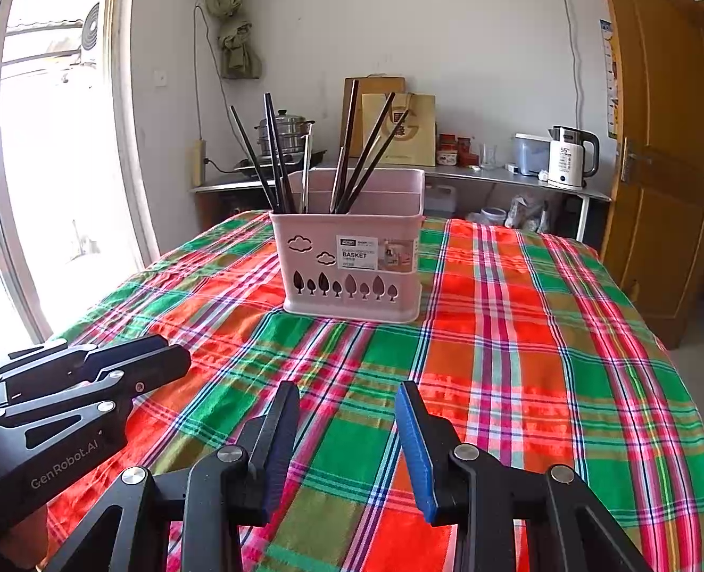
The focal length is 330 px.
Which is farther away in this picture, the surface at (563,290) or the surface at (428,463)? Answer in JSON. Answer: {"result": "surface at (563,290)"}
how far away is the surface at (449,534) from the surface at (348,492)
(in millimeters) A rough figure will do. Answer in JSON. Answer: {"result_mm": 67}
Who is nearer to the camera, the surface at (348,492) or the surface at (396,566)? Answer in JSON. Answer: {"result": "surface at (396,566)"}
